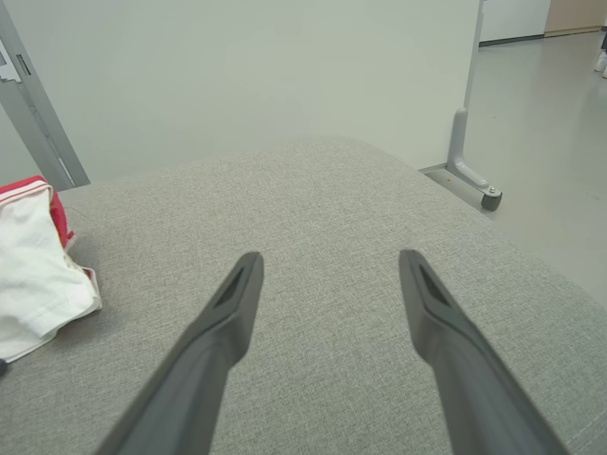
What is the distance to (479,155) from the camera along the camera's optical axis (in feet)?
4.56

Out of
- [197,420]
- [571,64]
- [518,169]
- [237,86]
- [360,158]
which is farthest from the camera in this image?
[571,64]

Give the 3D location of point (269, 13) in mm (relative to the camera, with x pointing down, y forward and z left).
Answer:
(-426, 686, 67)

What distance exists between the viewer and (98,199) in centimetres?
39.9

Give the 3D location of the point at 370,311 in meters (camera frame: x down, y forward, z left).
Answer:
(0.059, 0.236, -0.047)

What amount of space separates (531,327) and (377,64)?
74.8 centimetres

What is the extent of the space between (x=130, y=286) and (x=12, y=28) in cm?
60.2

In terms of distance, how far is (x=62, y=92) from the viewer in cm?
64.6

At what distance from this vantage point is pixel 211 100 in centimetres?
73.6

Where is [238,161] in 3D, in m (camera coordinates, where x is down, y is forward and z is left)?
(-0.088, 0.467, 0.087)

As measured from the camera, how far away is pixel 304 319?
0.23 m

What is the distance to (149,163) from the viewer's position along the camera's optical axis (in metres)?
0.76

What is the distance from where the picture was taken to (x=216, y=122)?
2.499 ft

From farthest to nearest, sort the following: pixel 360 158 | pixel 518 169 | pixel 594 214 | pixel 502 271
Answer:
1. pixel 518 169
2. pixel 594 214
3. pixel 360 158
4. pixel 502 271

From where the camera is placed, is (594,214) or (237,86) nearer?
(237,86)

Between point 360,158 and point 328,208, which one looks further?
point 360,158

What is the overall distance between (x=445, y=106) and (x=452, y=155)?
0.538ft

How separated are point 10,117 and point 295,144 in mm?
546

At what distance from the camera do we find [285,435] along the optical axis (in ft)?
0.59

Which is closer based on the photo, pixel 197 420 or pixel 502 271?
pixel 197 420

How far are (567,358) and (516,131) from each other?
163.1 cm

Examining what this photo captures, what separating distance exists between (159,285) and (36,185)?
4.73 inches

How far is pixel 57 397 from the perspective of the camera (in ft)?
0.67
